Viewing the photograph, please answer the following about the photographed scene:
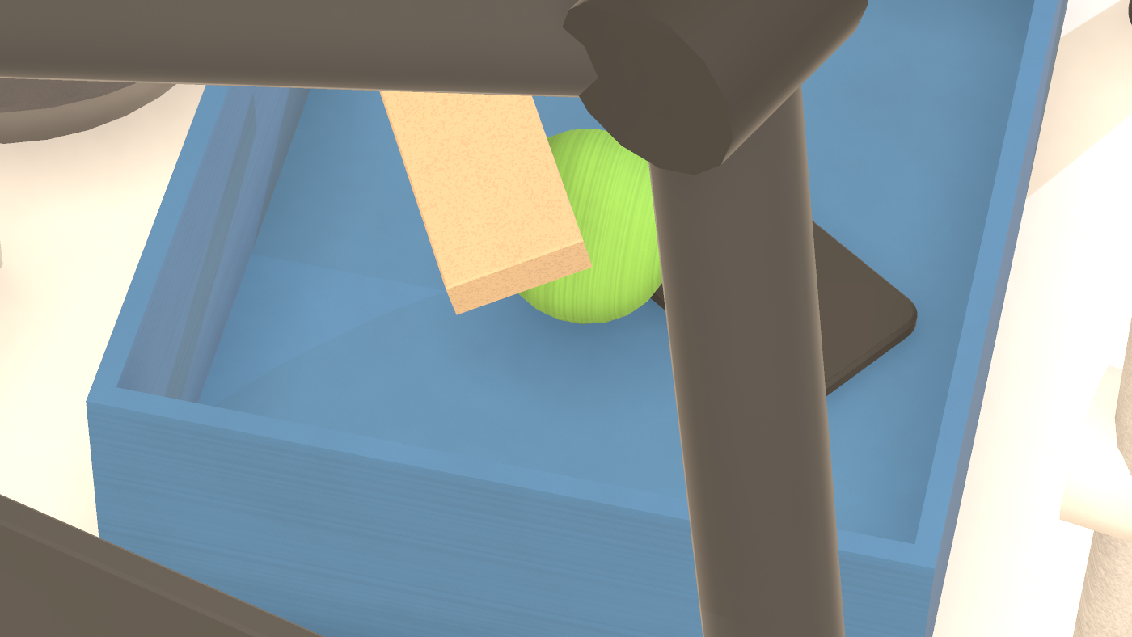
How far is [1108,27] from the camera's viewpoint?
5.974 feet

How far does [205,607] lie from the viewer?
106.7 centimetres

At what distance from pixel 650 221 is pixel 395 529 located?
183mm

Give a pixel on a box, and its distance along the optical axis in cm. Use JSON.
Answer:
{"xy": [486, 192], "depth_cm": 163.5}

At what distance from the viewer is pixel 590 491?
151.2 centimetres

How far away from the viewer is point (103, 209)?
1745mm

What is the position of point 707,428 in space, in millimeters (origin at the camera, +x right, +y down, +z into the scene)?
(37, 29, 1158)

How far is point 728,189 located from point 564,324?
0.62 meters

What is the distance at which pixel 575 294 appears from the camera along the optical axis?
5.456ft

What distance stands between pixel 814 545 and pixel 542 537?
34.6cm

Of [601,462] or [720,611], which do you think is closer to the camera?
[720,611]

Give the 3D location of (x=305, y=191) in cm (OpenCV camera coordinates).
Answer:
(-10.4, -5.1, 175.0)

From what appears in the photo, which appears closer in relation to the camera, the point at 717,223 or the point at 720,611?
the point at 717,223

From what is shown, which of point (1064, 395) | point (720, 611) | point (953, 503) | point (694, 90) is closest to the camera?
point (694, 90)

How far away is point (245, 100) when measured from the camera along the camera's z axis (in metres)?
1.66

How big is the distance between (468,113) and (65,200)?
19.0cm

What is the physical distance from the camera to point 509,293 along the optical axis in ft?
5.37

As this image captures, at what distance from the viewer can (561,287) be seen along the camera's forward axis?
166.2 cm
